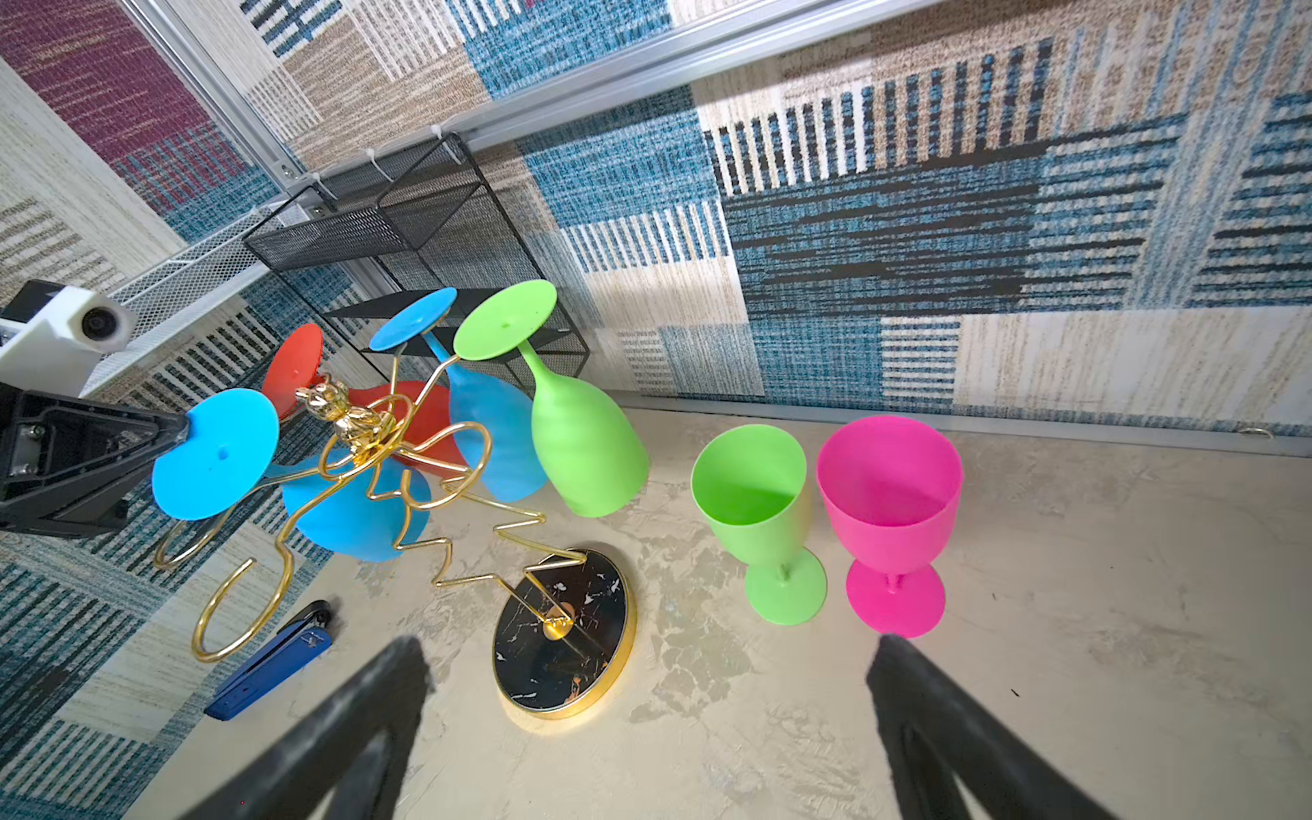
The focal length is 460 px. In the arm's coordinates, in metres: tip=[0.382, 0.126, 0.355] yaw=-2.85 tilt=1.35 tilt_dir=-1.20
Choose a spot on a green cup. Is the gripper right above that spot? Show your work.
Green cup: pixel (749, 471)
Where the gripper would land: below the image
Offset right in the image ≈ 0.017 m
Offset up in the image ≈ 0.214 m
Image right, in the arm's axes = (cos(yaw), sin(yaw)) = (cos(-2.85), sin(-2.85)) = (-0.958, -0.287)
Image up, in the arm's axes = (-sin(yaw), cos(yaw)) = (0.287, -0.958)
Move = offset right · image right + offset up · image up = 0.017 · (-0.958, -0.287) + 0.214 · (0.287, -0.958) = (0.045, -0.210) m
Target = tip + move = (0.382, 0.126) + (0.045, -0.210) = (0.427, -0.084) m
Distance to move = √(0.045² + (-0.210)²) = 0.215 m
Lined up (within 0.02 m)? 0.215 ≥ 0.02, so no
